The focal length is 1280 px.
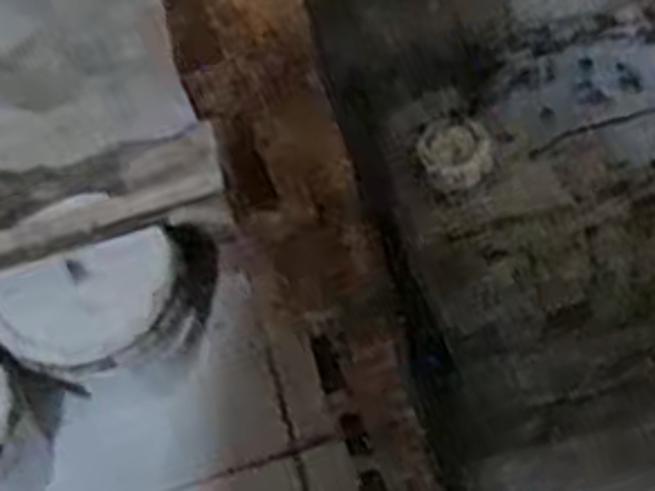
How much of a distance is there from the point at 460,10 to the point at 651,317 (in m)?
0.30

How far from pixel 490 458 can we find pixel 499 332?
0.22m

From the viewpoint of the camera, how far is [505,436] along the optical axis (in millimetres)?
1119

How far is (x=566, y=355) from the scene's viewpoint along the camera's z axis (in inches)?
40.72

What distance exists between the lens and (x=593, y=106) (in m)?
1.02

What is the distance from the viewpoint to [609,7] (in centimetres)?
109.4

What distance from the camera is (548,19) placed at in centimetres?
108.5

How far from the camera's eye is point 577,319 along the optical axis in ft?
3.26

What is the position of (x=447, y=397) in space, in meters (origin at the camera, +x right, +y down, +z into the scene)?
(0.096, 0.122, 1.013)

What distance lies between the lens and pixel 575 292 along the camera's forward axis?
95.7 centimetres

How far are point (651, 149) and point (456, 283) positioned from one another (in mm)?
201

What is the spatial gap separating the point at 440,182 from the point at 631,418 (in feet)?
1.11

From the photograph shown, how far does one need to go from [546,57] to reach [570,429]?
34.1 cm

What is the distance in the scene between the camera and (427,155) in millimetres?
991

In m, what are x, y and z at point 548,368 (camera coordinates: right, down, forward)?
(0.184, 0.103, 1.048)

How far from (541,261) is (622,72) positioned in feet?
0.64

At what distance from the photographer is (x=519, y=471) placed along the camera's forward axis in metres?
1.18

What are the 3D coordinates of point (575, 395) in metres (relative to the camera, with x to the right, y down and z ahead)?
(0.219, 0.133, 1.108)
